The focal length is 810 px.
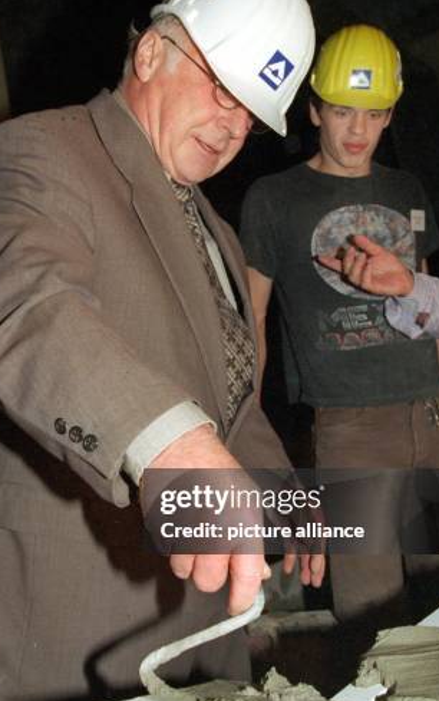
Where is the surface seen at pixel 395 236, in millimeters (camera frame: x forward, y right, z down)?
(2585, 557, -362)

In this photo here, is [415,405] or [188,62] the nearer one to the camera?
[188,62]

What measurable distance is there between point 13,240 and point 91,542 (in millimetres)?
517

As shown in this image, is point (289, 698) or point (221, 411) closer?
point (289, 698)

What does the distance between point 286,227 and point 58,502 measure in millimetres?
1469

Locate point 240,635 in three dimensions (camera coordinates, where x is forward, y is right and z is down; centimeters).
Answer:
(170, 4, 60)

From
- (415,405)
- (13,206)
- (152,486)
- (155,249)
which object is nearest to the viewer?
(152,486)

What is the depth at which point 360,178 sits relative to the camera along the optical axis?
2.57 m

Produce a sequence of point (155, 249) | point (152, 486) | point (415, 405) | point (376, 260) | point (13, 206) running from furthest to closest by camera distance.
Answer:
point (415, 405) → point (376, 260) → point (155, 249) → point (13, 206) → point (152, 486)

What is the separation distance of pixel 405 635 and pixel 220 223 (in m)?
1.02

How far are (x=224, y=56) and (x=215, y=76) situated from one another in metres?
0.04

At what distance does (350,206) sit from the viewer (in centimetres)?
254

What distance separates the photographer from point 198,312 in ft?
4.60

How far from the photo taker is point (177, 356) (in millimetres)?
1356

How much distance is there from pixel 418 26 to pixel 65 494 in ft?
16.1

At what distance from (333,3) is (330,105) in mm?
2474

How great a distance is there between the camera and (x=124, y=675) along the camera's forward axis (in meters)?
1.33

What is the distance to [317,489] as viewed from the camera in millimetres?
2213

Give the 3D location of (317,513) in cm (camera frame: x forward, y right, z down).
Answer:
(189, 23, 38)

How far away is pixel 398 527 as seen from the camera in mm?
2527

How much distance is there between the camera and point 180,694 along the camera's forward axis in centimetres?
94

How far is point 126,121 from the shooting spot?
143 cm

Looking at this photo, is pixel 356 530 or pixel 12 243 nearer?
pixel 12 243
